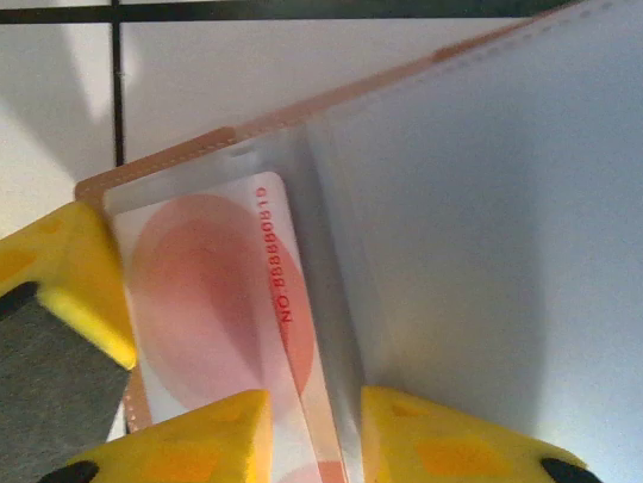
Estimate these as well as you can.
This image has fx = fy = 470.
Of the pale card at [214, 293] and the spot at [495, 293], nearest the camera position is the spot at [495, 293].
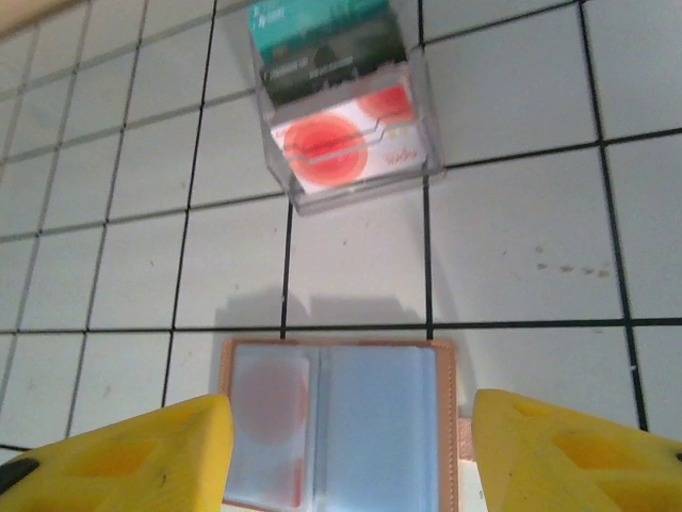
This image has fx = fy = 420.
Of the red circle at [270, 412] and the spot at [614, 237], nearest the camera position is the spot at [614, 237].
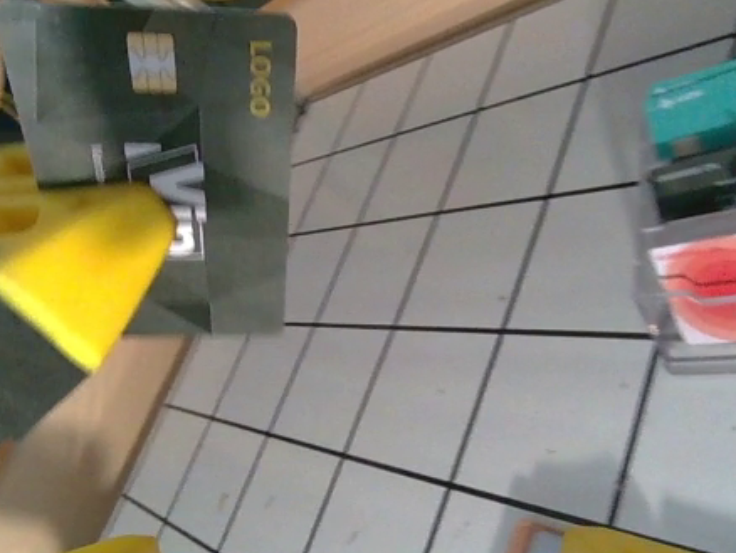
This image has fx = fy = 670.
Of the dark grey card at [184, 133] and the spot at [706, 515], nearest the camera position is the dark grey card at [184, 133].
